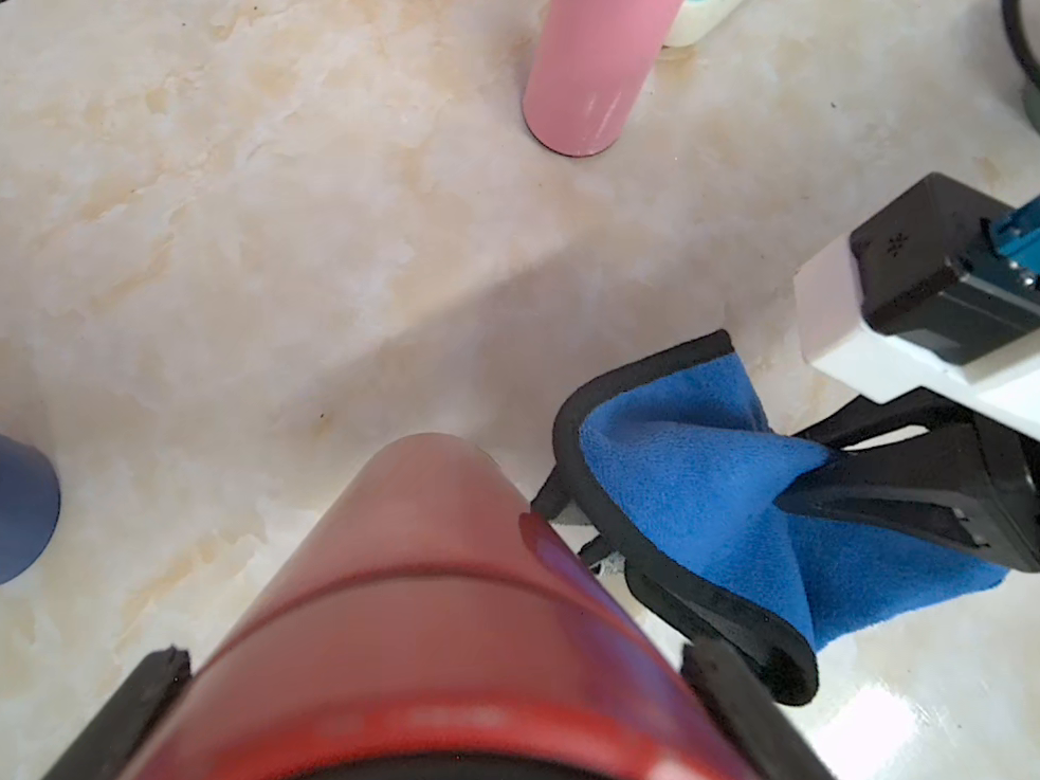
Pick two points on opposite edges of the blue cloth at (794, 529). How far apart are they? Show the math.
True span ≈ 12.6 cm
Edge pixels: (624, 393), (898, 613)
Span in pixels = sqrt((898 - 624)^2 + (613 - 393)^2) = 351 px
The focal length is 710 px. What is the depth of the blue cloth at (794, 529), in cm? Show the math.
Distance = focal length * true span / span in pixels = 710 * 12.6 / 351 = 25.5 cm
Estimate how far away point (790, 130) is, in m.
0.453
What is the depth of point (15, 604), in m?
0.332
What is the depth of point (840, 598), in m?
0.268
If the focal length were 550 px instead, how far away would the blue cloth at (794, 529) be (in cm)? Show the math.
Distance = focal length * true span / span in pixels = 550 * 12.6 / 351 = 19.7 cm
